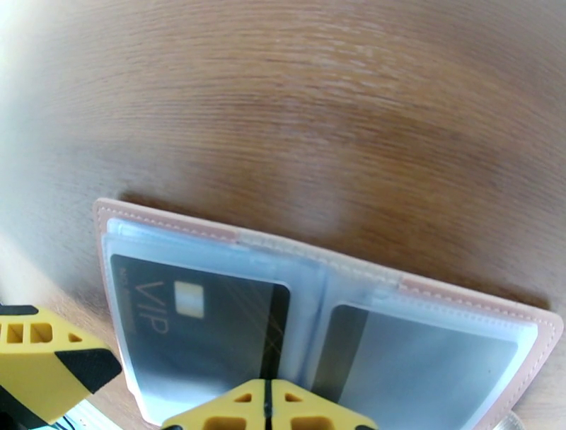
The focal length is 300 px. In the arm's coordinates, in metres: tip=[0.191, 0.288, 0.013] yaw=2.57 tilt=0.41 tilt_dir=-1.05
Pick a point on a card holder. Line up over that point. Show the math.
Card holder: at (467, 296)
Spot straight below the gripper: (286, 378)
Offset right in the picture ≈ 0.048 m
Offset up in the picture ≈ 0.039 m
Picture right, in the arm's axes = (cos(yaw), sin(yaw)) = (cos(2.57), sin(2.57)) = (-0.841, 0.541)
Picture up, in the arm's axes = (-sin(yaw), cos(yaw)) = (-0.541, -0.841)
Move = offset right · picture right + offset up · picture up = 0.048 · (-0.841, 0.541) + 0.039 · (-0.541, -0.841) = (-0.061, -0.007) m
Goal = tip + move = (0.191, 0.288) + (-0.061, -0.007) = (0.130, 0.281) m
Distance to move = √((-0.061)² + (-0.007)²) = 0.061 m
Lined up before moving (within 0.02 m)? 0.061 ≥ 0.02, so no
